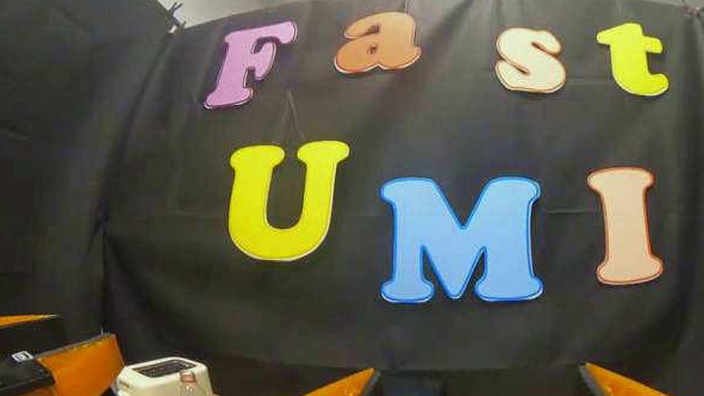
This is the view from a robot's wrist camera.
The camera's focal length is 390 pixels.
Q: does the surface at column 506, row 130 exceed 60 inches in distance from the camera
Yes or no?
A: no
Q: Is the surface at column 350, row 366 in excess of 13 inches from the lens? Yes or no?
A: yes
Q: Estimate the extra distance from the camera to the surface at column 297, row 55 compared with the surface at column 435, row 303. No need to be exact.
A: approx. 12 inches
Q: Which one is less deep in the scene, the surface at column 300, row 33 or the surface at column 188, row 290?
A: the surface at column 188, row 290
